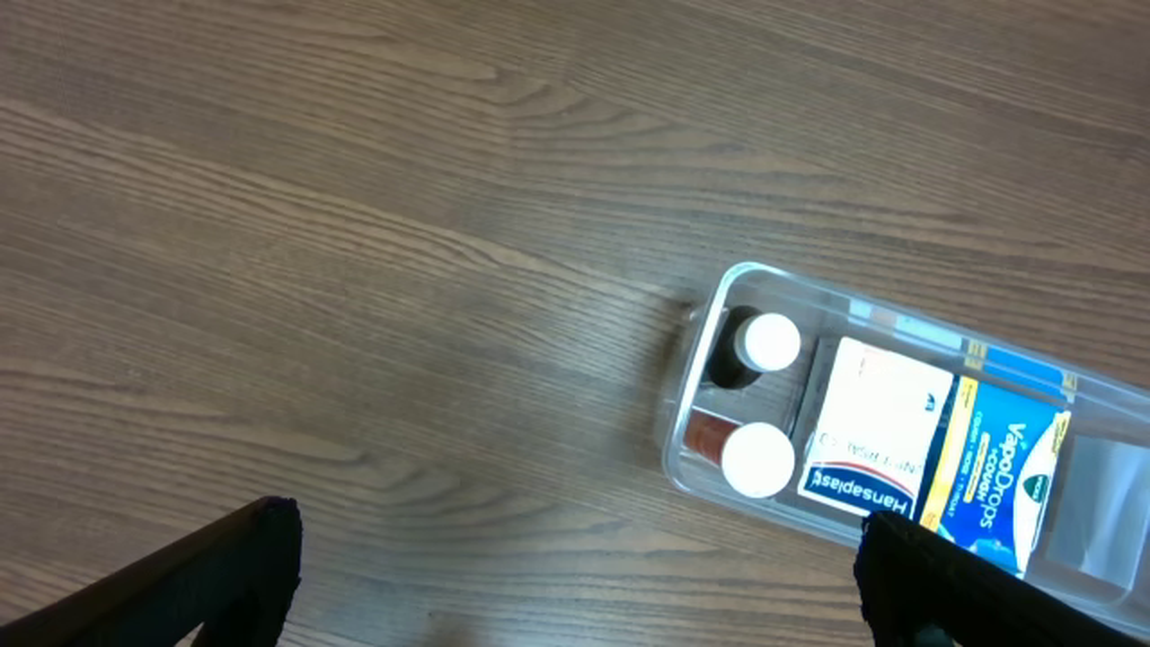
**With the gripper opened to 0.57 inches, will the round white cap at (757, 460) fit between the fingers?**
no

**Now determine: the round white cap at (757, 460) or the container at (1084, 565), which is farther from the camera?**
The container is farther.

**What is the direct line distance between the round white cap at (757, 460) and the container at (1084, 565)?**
approx 28.6 centimeters

